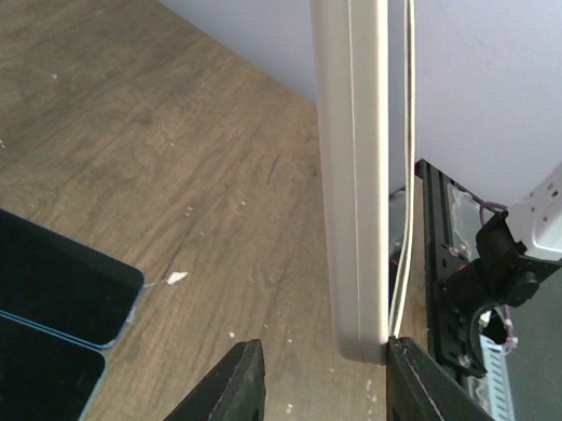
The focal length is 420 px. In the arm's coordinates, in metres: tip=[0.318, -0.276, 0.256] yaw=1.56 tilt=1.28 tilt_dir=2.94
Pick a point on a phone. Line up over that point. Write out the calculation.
Phone: at (33, 276)
Spot straight below the gripper: (323, 365)
Offset right in the image ≈ -0.098 m
Offset up in the image ≈ 0.136 m
Image right, in the arm's axes = (cos(yaw), sin(yaw)) = (cos(1.56), sin(1.56)) = (0.011, 1.000)
Image up, in the arm's axes = (-sin(yaw), cos(yaw)) = (-1.000, 0.011)
Move = offset right × image right + offset up × image up = -0.098 × (0.011, 1.000) + 0.136 × (-1.000, 0.011) = (-0.137, -0.097) m
Goal = tip + move = (0.318, -0.276) + (-0.137, -0.097) = (0.181, -0.373) m
Length of the move = √((-0.137)² + (-0.097)²) = 0.168 m
Lined up to begin with (within 0.02 m)? 0.168 ≥ 0.02, so no
